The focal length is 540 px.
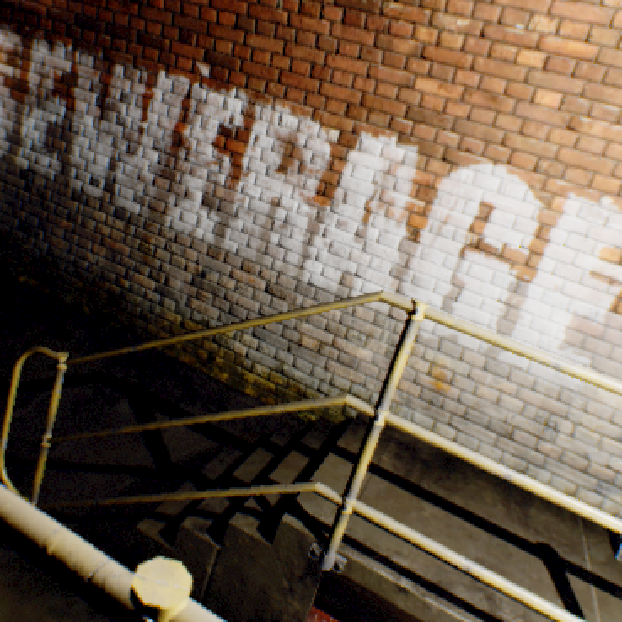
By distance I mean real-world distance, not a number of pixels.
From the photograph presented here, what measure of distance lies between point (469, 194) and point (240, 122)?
1.71m

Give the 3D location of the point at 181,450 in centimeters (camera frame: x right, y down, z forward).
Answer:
(-95, 100, 405)

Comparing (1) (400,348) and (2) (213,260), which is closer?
(1) (400,348)

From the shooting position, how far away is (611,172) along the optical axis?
304 centimetres

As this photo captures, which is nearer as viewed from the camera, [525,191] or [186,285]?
[525,191]

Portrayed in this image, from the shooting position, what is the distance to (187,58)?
3824 millimetres

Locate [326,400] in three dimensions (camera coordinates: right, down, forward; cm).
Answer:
(7, 39, 248)

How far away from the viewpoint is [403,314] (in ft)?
12.2

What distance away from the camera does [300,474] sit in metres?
3.38

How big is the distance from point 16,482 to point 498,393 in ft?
10.4

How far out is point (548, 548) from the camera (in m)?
3.16

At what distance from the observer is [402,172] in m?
3.49

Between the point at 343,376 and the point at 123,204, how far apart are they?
2.27 meters

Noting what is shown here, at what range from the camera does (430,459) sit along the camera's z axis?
3.67m

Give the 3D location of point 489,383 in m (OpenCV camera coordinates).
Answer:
(1.17, 0.45, 3.62)

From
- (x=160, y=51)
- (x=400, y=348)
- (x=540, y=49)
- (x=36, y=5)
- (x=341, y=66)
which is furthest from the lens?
(x=36, y=5)

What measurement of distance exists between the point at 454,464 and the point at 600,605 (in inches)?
42.4

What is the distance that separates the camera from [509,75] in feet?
9.94

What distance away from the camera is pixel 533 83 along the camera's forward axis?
300 centimetres

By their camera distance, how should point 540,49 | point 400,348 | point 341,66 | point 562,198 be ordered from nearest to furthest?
point 400,348, point 540,49, point 562,198, point 341,66

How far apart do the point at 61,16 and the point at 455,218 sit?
3534 millimetres

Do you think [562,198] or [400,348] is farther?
[562,198]

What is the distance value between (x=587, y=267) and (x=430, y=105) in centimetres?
137
